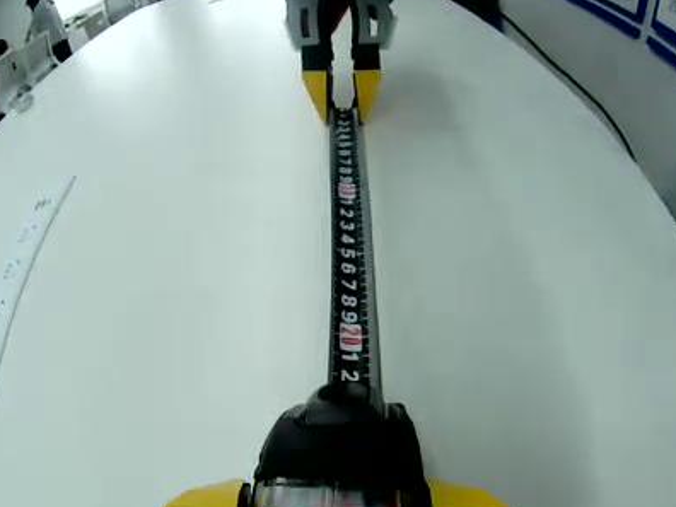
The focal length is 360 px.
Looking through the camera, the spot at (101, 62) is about 637 mm away.
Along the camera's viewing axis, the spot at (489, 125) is 295 mm out.
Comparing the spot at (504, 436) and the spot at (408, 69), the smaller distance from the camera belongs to the spot at (504, 436).
